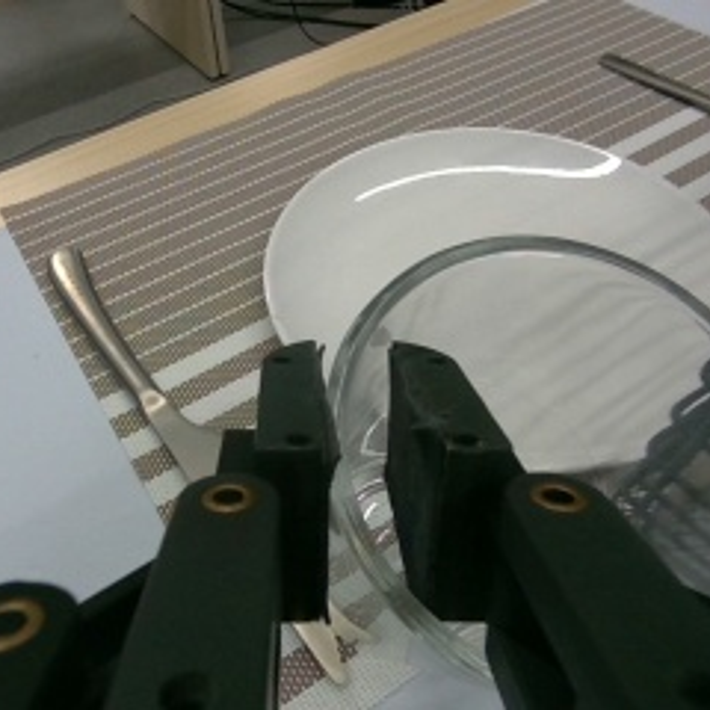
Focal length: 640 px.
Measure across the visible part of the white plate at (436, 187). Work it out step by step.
True size ≈ 19.9 cm
Edge pixels: (265, 264), (706, 213)
Size in pixels = √((706 - 265)² + (264 - 213)²) = 444 px
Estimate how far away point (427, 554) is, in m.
0.08
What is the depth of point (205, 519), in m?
0.07
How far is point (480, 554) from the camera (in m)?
0.08
